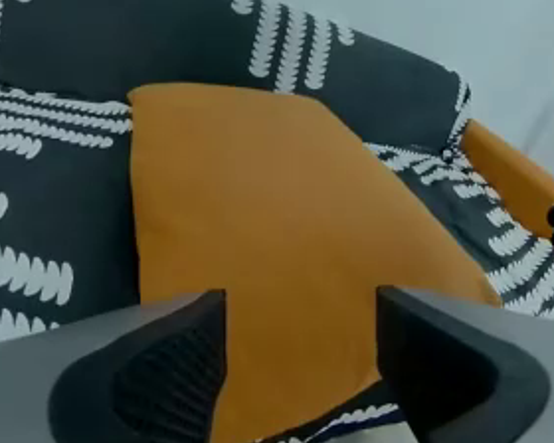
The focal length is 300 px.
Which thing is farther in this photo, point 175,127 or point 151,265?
point 175,127

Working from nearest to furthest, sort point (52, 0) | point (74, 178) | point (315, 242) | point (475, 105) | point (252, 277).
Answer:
point (252, 277) → point (315, 242) → point (74, 178) → point (52, 0) → point (475, 105)

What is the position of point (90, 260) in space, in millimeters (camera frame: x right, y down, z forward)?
(-201, 49, 308)

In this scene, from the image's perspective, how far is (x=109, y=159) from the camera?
426mm

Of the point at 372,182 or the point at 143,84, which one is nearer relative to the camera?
the point at 372,182

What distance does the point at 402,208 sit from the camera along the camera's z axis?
360 mm

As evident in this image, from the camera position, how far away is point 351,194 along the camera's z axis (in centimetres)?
35.2

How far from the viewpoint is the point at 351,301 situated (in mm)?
257

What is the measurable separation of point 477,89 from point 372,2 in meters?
0.563

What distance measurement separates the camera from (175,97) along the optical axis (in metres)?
0.435

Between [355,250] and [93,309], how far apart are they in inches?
10.22

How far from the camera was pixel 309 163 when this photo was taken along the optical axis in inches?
15.07

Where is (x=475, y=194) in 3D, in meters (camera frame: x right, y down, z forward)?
(0.528, -0.050, 0.707)

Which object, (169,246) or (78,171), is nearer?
(169,246)

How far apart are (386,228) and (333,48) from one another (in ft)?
1.695

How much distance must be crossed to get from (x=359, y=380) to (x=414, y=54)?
0.837 metres

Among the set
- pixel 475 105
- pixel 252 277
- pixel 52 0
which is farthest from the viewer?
pixel 475 105

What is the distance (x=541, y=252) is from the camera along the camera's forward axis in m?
0.575

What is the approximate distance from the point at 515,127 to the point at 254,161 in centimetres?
134.4

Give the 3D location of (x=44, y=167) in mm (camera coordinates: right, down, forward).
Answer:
(-331, -60, 368)

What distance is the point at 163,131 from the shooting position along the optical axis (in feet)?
1.233

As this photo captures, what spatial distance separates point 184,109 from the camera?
1.351 feet

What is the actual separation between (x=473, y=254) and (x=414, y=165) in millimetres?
327
